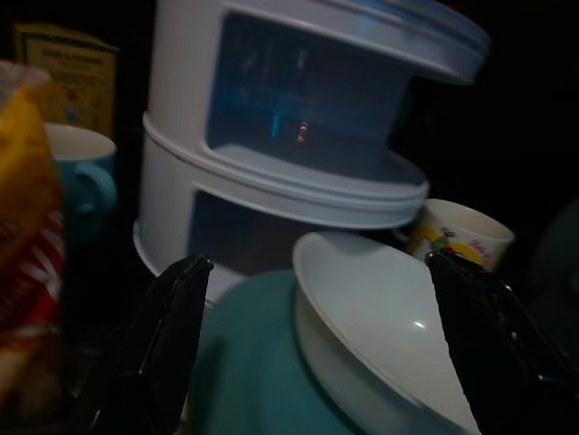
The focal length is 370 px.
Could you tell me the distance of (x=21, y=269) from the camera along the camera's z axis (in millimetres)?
140

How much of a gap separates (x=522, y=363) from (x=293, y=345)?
0.141 m

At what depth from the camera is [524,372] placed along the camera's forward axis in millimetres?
65

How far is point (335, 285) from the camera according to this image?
241mm

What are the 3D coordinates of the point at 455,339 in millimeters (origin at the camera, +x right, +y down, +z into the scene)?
(40, 31, 92)

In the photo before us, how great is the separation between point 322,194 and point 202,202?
82 mm

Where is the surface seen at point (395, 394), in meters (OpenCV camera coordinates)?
(0.037, 0.065, 0.134)

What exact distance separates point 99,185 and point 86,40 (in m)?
0.145

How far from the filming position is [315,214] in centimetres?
23.6

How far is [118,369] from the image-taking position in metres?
0.065

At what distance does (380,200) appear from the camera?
0.246 m

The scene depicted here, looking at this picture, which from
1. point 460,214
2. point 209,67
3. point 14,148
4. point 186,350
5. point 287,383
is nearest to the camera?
point 186,350

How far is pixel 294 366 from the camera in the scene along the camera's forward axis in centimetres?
18.3

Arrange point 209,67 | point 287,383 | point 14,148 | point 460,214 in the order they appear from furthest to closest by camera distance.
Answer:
point 460,214 > point 209,67 > point 287,383 > point 14,148

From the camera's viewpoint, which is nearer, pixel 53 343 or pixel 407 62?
pixel 53 343

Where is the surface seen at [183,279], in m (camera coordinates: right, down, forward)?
(-0.025, 0.015, 0.086)

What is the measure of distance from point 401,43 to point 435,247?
21.0cm

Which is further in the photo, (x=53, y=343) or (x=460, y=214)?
(x=460, y=214)

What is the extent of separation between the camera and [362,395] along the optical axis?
148 millimetres

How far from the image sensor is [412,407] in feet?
0.428

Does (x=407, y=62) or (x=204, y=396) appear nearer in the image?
(x=204, y=396)

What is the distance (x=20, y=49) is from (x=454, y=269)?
36.6cm

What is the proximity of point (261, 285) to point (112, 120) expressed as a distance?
24.8 cm
